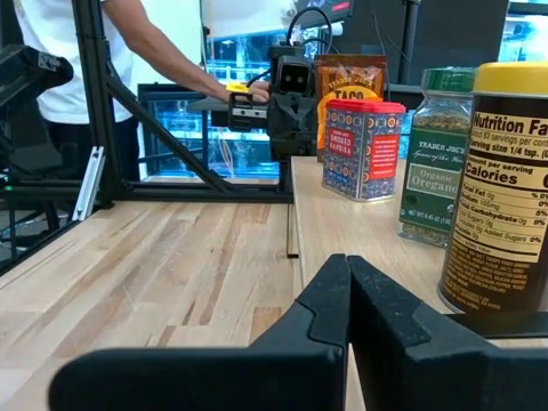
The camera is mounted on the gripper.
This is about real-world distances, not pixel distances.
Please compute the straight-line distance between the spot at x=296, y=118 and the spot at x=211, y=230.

approx. 24.3cm

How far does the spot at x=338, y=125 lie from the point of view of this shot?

approx. 31.5cm

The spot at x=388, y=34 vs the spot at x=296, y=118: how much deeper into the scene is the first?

approx. 103.5cm

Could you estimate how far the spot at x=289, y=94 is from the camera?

approx. 55.2cm

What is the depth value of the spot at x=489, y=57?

approx. 311.9cm

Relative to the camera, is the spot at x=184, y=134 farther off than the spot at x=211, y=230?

yes

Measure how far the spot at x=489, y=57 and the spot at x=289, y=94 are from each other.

approx. 340.3cm

